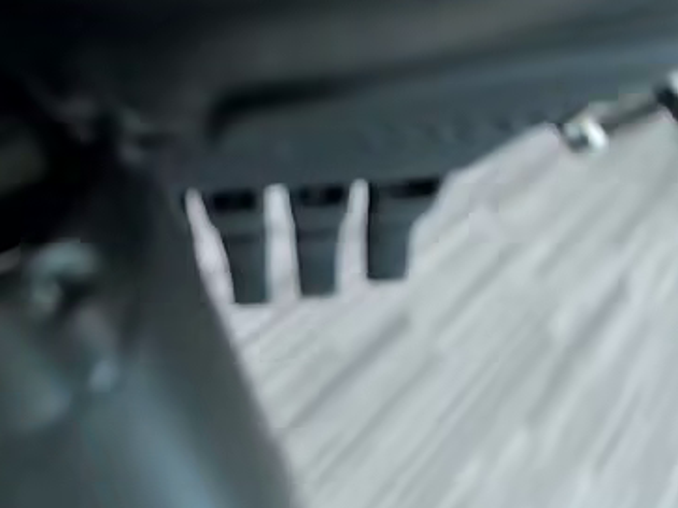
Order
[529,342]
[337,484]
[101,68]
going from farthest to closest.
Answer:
[529,342], [337,484], [101,68]

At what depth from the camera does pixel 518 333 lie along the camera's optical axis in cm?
89.5

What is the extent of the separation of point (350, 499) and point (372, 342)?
19.7cm

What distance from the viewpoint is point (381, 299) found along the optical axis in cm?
80.7

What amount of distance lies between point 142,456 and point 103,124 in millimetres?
39

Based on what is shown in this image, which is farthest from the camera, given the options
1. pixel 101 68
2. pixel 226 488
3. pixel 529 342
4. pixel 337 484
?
pixel 529 342

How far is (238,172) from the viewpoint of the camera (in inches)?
2.86

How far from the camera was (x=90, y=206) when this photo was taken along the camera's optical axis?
6.3 cm

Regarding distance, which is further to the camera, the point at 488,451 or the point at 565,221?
the point at 565,221

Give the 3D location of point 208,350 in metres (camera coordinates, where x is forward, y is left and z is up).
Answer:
(0.077, 0.018, -0.013)

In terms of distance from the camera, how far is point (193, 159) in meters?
0.068

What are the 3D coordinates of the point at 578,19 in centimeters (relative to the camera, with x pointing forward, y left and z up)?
(5.3, -2.3, 2.2)

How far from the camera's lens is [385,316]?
802 mm

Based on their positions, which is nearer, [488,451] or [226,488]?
[226,488]

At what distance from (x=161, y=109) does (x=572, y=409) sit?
953mm

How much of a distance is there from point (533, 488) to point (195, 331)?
34.23 inches

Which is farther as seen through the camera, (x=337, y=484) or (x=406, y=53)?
(x=337, y=484)

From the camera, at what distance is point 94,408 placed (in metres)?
0.062

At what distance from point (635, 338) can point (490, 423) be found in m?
0.353

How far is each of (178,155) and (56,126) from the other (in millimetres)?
14

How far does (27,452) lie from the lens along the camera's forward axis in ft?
0.196

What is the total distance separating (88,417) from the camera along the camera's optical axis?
62mm

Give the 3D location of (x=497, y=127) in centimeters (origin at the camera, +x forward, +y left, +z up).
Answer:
(6.8, -1.9, 1.5)
